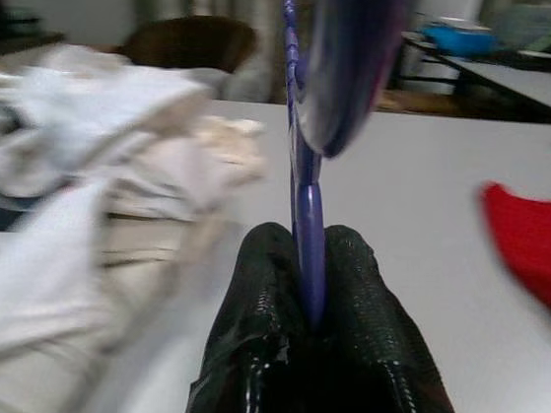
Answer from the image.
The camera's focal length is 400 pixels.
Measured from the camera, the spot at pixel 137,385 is 8 inches away.
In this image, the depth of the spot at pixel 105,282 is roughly 9 inches.
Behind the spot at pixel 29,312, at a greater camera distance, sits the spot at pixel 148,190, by 3 inches.
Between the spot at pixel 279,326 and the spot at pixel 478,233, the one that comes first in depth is the spot at pixel 279,326.
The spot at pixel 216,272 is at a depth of 11 inches.
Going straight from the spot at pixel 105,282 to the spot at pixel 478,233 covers 13 inches.
